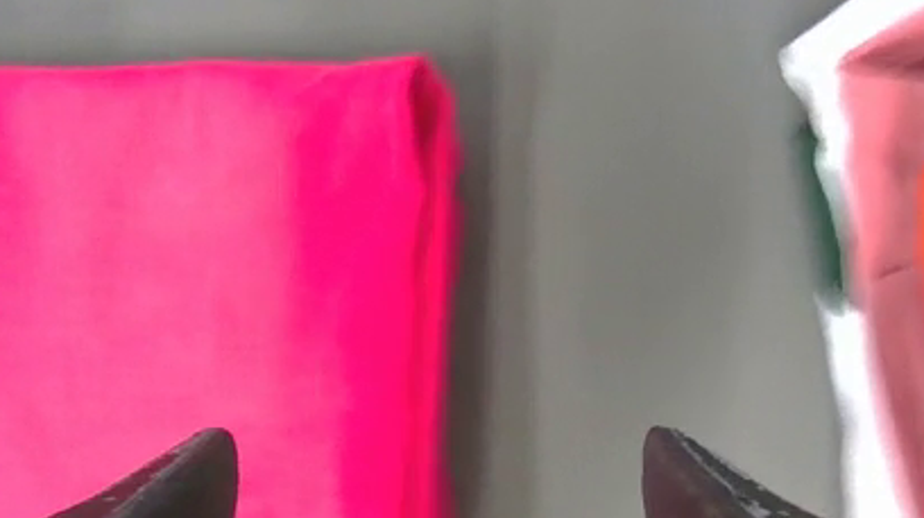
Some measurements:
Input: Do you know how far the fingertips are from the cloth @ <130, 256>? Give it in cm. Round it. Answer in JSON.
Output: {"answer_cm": 18}
